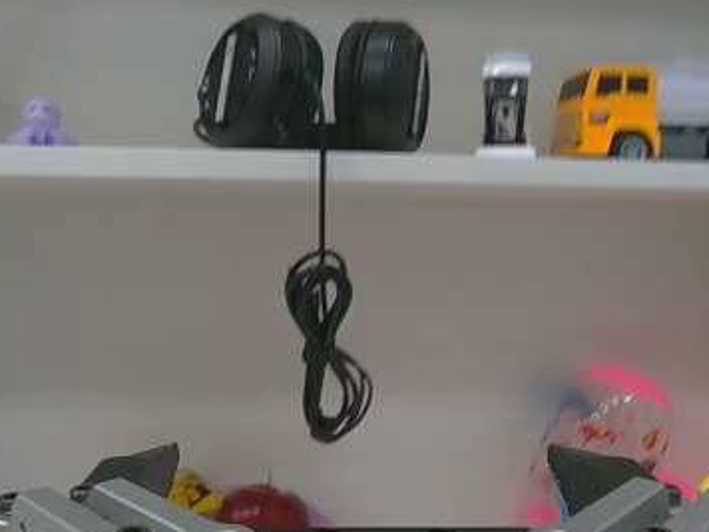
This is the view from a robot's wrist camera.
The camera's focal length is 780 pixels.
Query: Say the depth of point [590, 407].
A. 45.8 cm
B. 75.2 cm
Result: B.
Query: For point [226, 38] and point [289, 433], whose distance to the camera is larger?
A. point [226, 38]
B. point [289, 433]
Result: B.
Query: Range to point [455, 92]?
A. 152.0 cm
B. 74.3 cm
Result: B.
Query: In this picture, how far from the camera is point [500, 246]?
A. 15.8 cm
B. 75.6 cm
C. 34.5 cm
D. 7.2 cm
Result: B.
